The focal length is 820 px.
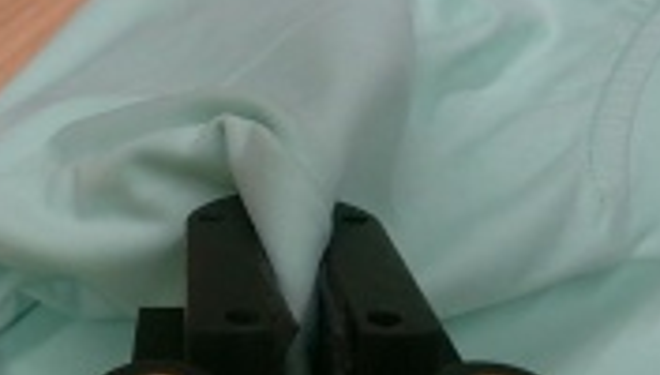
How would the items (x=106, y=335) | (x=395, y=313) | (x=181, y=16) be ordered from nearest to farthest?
(x=395, y=313), (x=106, y=335), (x=181, y=16)

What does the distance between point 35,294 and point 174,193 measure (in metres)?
0.048

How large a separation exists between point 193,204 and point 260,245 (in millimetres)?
15

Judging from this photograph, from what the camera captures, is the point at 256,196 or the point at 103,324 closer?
the point at 256,196

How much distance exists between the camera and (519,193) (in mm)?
151

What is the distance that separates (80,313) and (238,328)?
0.232 ft

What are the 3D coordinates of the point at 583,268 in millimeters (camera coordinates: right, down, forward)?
(43, 15, 149)

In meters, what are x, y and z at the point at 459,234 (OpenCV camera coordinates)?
(0.021, 0.008, 0.143)

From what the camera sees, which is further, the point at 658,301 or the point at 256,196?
the point at 658,301

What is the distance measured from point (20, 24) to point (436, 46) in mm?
95

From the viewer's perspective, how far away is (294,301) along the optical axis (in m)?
0.092

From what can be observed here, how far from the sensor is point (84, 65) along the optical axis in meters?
0.176

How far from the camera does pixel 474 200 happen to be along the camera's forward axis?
0.150 m

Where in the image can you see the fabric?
(241, 95)

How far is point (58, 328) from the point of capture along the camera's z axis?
0.467 feet

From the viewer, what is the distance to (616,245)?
15.3cm

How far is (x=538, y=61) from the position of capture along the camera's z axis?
0.181 metres

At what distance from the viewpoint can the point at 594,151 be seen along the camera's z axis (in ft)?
0.530
